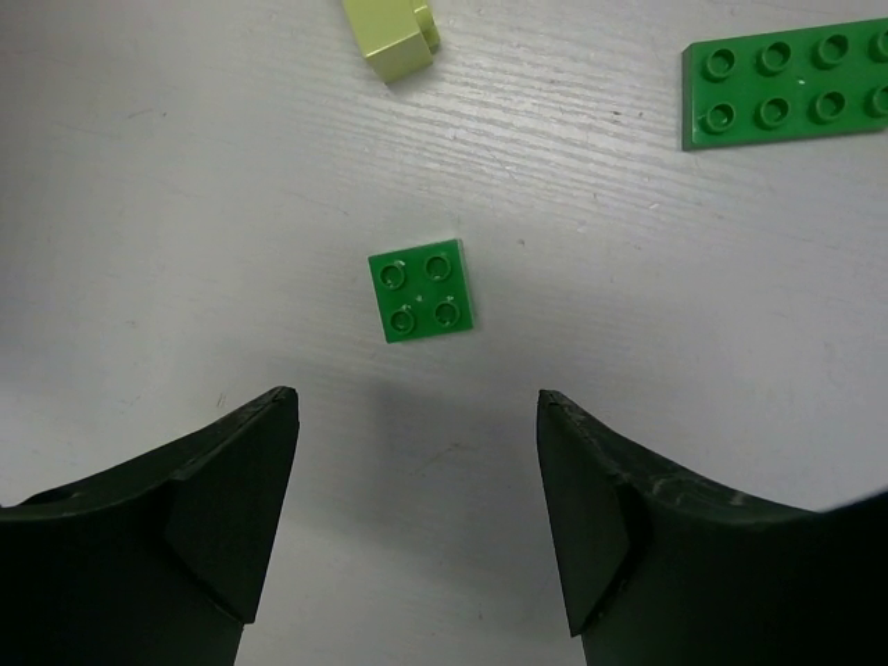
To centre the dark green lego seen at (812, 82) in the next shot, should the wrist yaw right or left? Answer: right
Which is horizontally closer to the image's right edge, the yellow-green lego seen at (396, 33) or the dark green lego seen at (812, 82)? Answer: the dark green lego
